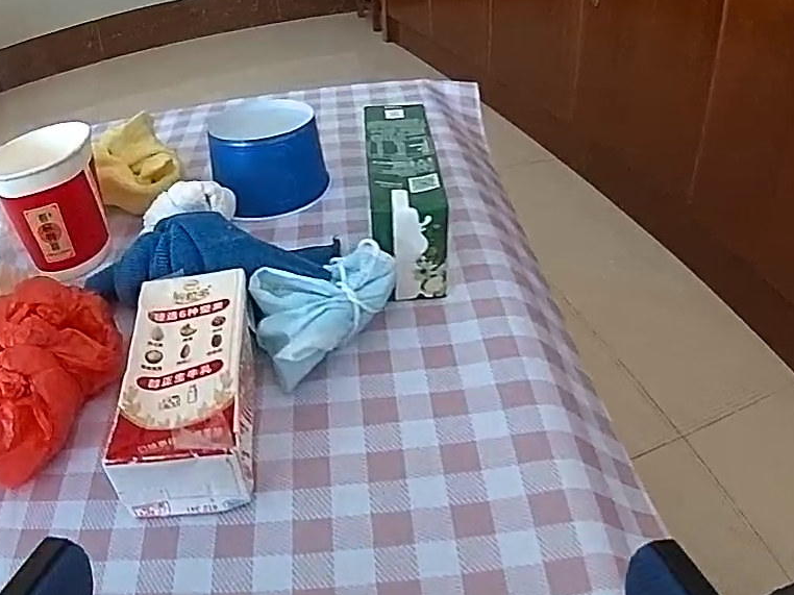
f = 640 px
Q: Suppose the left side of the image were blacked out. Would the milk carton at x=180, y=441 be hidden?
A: yes
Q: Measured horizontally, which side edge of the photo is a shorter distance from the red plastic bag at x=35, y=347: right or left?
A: left
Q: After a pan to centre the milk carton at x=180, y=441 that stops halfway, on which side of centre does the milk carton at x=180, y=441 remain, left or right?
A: left
